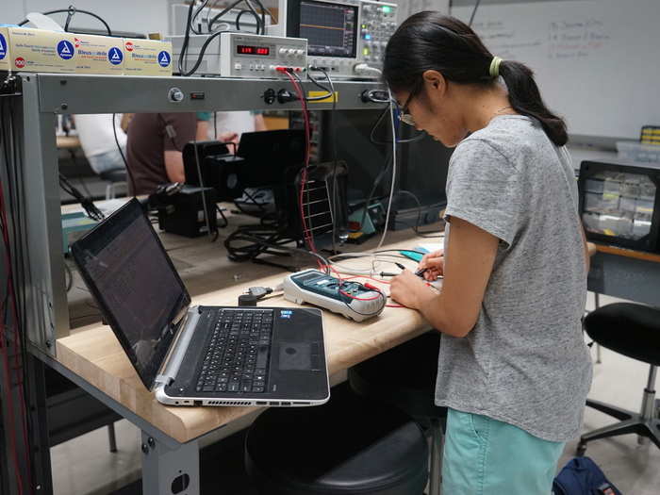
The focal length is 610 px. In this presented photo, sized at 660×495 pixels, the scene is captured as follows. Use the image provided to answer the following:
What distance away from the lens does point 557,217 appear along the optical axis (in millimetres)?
1074

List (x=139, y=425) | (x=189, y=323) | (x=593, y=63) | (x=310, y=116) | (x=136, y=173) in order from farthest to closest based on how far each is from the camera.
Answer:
(x=593, y=63) > (x=136, y=173) > (x=310, y=116) > (x=189, y=323) > (x=139, y=425)

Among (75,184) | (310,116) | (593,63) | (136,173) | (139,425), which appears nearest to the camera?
(139,425)

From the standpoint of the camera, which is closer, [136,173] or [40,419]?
[40,419]

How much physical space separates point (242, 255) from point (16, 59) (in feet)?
2.70

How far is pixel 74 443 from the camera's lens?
2.31 metres

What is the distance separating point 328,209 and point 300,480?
0.82 meters

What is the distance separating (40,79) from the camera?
102 cm

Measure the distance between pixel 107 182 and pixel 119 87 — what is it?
370cm

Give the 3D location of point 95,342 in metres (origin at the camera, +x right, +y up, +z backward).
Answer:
(-0.44, -0.18, -1.15)

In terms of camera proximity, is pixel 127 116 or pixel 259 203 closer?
pixel 259 203

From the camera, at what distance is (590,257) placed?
85.1 inches

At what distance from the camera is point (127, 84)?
1.15 metres

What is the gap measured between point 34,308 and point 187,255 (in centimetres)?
61

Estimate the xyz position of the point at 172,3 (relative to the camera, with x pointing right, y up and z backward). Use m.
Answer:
(-0.60, 0.93, -2.32)

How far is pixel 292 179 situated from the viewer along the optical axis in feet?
5.68

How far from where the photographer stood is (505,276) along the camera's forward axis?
110 cm

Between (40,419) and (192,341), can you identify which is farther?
(40,419)

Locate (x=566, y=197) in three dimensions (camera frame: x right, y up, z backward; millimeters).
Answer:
(420, 89, -1088)

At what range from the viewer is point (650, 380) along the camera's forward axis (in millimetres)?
2303

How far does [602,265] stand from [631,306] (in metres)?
0.25

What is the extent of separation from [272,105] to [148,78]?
1.14 feet

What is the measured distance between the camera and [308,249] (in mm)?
1765
